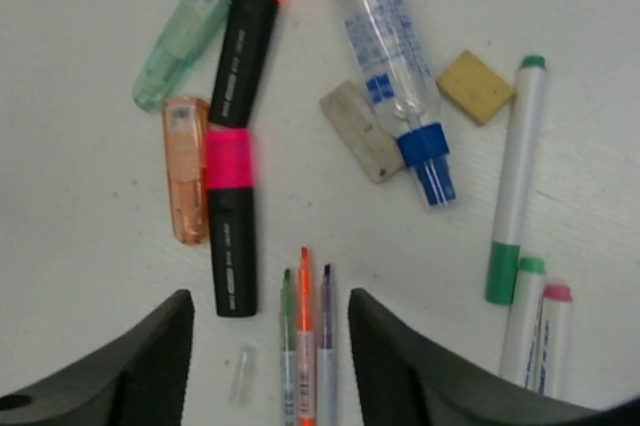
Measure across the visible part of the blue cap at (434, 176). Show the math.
Physical size ≈ 3.8 cm
Opposite edges: (417, 130), (445, 204)
Apparent size = √((445 - 417)² + (204 - 130)²) = 79 px
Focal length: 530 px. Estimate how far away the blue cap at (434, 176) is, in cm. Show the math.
Depth = focal length · physical size / apparent size = 530 · 3.8 / 79 = 25.5 cm
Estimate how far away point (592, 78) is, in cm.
25.4
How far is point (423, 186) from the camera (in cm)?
25.9
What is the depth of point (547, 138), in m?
0.260
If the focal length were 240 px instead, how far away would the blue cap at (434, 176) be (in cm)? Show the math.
Depth = focal length · physical size / apparent size = 240 · 3.8 / 79 = 11.5 cm
